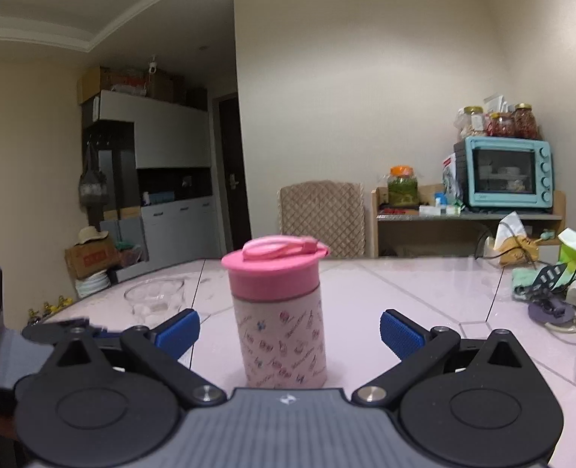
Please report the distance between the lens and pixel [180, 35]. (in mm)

1733 millimetres

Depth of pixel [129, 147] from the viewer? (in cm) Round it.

210 centimetres

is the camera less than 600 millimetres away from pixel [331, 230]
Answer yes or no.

no

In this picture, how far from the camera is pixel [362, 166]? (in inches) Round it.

53 inches

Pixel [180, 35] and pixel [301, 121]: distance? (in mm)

1423 millimetres

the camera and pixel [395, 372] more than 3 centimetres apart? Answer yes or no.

yes

